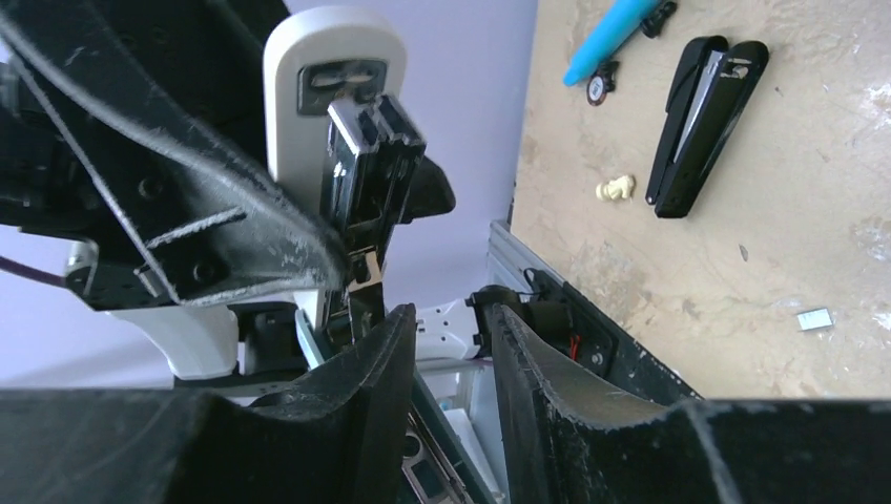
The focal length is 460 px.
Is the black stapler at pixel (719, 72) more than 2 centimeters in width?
yes
